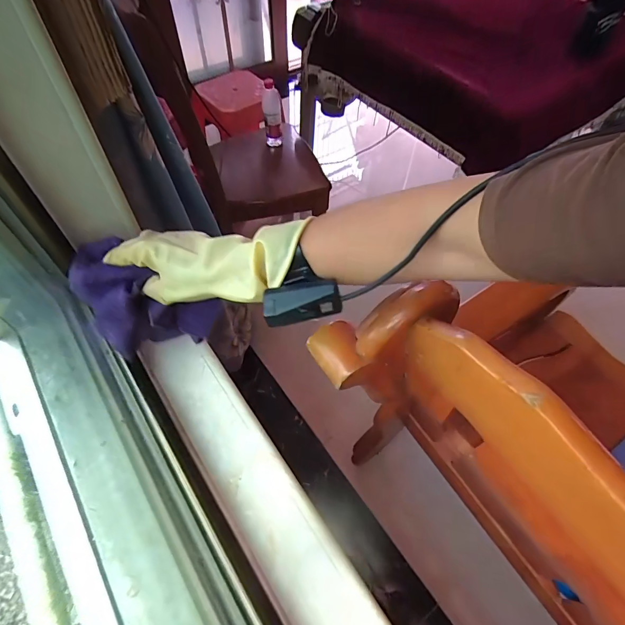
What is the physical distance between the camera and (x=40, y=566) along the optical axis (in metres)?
0.430

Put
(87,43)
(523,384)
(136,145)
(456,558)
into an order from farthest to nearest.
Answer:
(456,558), (136,145), (87,43), (523,384)

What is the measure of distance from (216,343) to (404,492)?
2.907 ft

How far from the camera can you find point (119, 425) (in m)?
0.408

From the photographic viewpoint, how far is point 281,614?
36.3 centimetres

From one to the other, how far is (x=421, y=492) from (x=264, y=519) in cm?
117.0

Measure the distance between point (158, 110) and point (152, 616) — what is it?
74.2 centimetres

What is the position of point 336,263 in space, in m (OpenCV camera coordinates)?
(0.021, -0.044, 0.341)

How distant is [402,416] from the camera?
3.394 ft

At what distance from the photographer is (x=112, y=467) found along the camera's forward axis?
17.43 inches

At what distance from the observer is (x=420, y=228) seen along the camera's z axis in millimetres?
296

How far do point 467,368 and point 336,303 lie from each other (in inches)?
6.22

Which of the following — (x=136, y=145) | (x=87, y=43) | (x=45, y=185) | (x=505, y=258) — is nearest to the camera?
(x=505, y=258)

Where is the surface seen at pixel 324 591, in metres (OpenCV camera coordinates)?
(0.012, 0.276, 0.376)

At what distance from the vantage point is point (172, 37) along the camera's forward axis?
2.062 m

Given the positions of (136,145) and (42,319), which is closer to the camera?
(42,319)

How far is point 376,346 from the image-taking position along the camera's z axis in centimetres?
45.2

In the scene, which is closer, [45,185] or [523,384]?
[523,384]

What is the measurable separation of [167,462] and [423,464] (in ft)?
4.016

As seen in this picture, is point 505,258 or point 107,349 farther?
point 107,349

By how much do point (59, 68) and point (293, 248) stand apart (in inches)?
11.51

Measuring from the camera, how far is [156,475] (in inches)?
15.23

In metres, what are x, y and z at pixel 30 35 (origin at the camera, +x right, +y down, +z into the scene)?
(-0.252, -0.248, 0.340)
